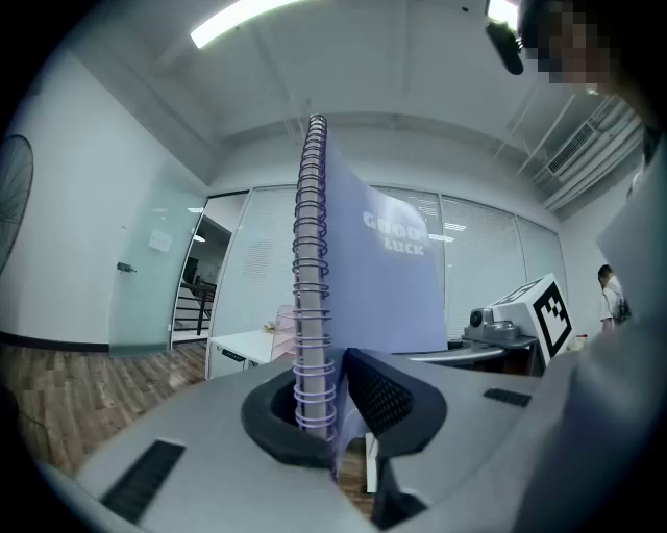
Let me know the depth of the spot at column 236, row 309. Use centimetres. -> Approx. 137.2 cm.
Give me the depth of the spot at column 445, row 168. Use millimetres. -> Approx. 1439 mm.
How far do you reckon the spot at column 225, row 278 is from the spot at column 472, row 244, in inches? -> Approx. 98.7 in.
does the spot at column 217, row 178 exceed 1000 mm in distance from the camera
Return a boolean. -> True
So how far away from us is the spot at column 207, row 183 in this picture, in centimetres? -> Approx. 188.4 cm.
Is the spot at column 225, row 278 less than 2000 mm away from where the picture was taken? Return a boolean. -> True
